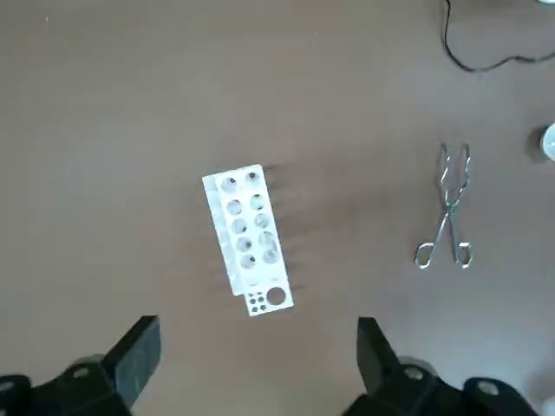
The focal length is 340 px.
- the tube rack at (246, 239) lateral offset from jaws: left 4.5 cm
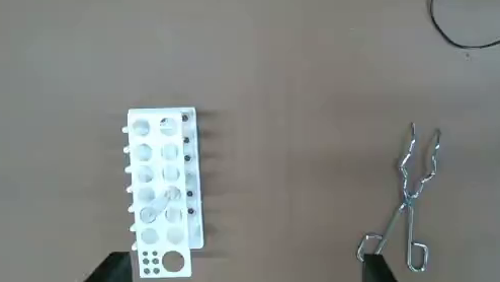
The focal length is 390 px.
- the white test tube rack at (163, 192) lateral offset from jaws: left 13.7 cm
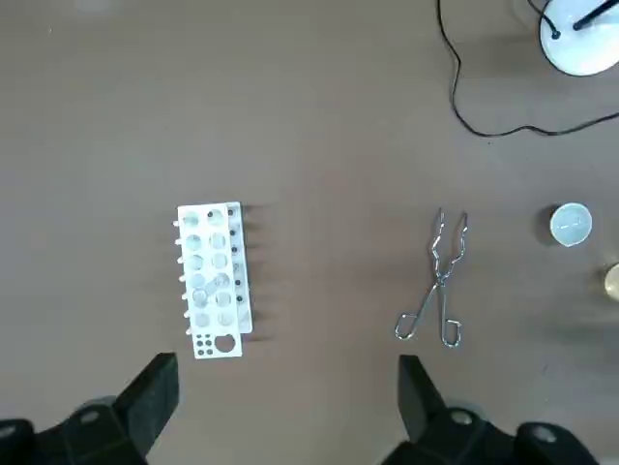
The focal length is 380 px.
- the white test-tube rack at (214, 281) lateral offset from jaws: left 13.5 cm
